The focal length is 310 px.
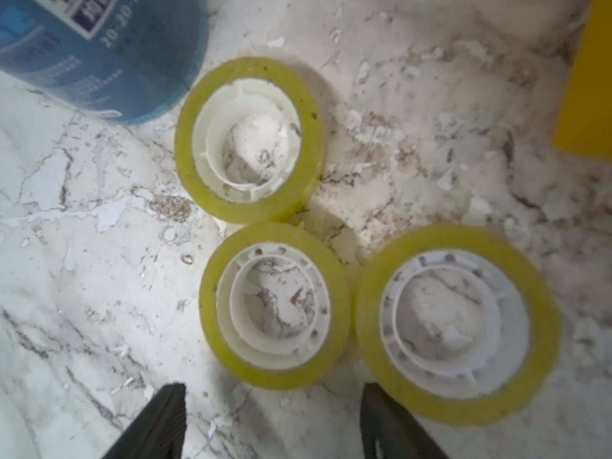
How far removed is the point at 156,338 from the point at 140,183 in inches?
2.21

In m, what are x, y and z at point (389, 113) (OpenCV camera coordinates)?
(0.026, -0.035, 0.105)

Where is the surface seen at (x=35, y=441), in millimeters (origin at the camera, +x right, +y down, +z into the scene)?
(-115, 84, 117)

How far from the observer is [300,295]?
107mm

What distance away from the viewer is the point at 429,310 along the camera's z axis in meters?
0.10

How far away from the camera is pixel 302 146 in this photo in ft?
0.30

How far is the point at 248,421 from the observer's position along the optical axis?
107mm

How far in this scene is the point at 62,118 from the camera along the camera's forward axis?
0.386 feet

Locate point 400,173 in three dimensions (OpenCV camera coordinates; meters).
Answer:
(0.029, -0.017, 0.104)

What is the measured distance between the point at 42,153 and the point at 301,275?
12.1 cm

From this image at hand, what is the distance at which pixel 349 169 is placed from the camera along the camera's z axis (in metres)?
0.11

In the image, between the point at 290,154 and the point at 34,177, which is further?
the point at 34,177

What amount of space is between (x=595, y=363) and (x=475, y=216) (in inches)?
1.92

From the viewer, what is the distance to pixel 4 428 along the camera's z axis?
0.12m

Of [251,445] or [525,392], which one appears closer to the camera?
[525,392]

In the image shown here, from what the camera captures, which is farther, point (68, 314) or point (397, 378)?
point (68, 314)

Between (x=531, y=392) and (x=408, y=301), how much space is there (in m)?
0.03

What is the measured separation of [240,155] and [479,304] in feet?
0.29

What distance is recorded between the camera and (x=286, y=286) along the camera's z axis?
0.352 ft

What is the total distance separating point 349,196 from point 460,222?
0.111 ft

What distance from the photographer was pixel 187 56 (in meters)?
0.10
